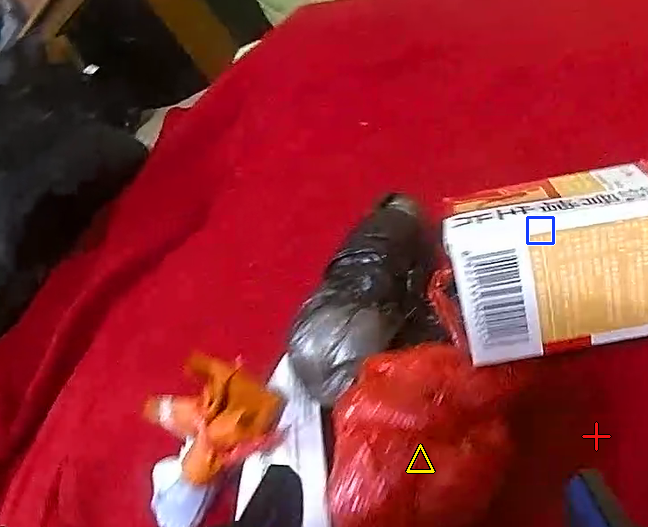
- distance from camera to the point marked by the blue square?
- 14.6cm
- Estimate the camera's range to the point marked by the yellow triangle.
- 14.6cm
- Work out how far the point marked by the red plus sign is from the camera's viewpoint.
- 15.3cm
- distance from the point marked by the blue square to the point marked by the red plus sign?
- 7.1cm
